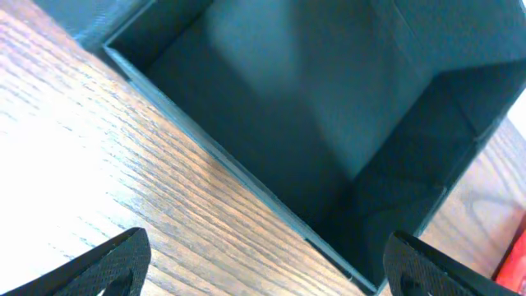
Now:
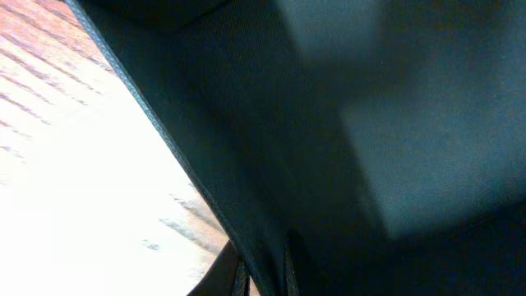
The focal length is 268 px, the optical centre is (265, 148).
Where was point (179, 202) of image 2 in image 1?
[59, 250]
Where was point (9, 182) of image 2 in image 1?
out of view
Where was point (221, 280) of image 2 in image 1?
on the gripper
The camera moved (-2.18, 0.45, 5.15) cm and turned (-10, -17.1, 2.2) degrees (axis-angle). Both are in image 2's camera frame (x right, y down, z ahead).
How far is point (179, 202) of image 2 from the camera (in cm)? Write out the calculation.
Same point in image 1: (59, 250)
Lens distortion: small
Corrected for the turn = (59, 250) rotated by (10, 17.1, -2.2) degrees = (173, 193)
Disparity in y = 193 - 202 = -9 px, too small to triangulate
Depth by eye ≈ 15.1 cm
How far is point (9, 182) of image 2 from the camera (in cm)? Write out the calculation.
Same point in image 1: out of view, so can't triangulate
Depth by eye ≈ 14.1 cm
